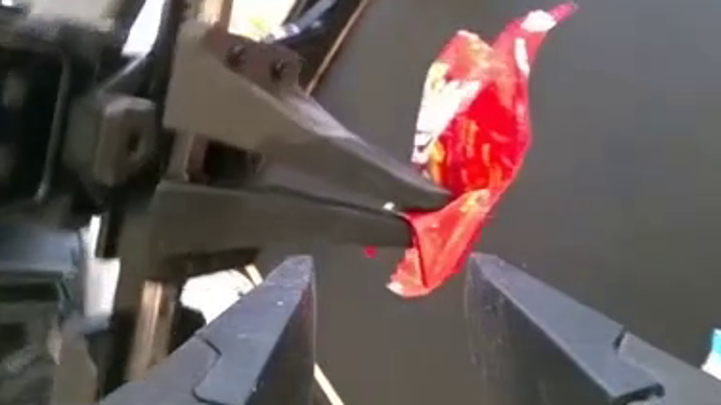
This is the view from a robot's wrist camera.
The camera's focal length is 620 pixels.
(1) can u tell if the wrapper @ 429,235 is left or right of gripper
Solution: right
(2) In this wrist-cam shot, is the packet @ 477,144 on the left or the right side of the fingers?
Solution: right
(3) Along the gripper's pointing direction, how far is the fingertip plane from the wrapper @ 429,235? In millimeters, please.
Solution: 43mm
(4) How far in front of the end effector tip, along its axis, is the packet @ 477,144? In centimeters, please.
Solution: 5.1cm
